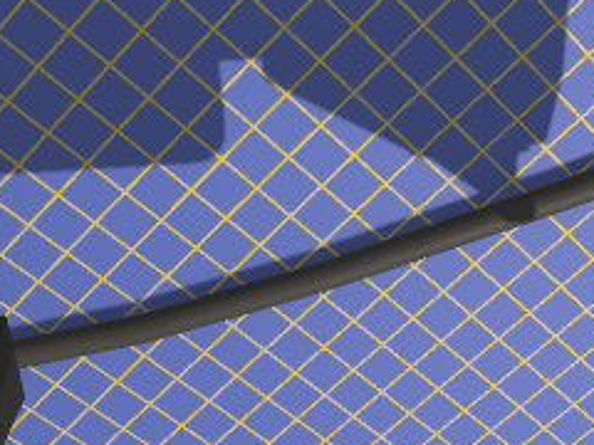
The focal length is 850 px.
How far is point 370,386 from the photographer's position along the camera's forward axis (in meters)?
0.169

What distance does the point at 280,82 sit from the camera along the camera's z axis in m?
0.140

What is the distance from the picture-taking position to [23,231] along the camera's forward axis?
152 mm

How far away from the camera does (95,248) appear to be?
0.154 meters

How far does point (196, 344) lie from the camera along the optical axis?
0.163 m

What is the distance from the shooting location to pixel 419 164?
0.148 m

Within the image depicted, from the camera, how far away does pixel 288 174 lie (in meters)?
0.148

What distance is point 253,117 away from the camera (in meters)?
0.143

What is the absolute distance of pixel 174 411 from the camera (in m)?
0.170
